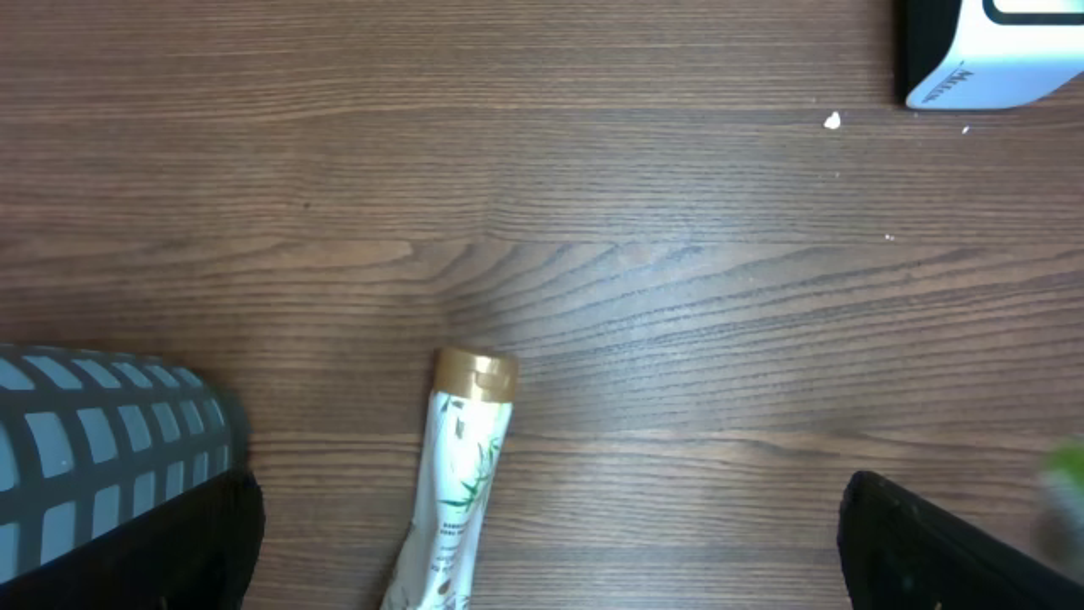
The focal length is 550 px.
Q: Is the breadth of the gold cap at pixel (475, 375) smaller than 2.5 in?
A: yep
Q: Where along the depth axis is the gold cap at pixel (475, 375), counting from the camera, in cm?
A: 30.3 cm
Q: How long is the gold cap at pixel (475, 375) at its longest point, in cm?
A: 4.6 cm
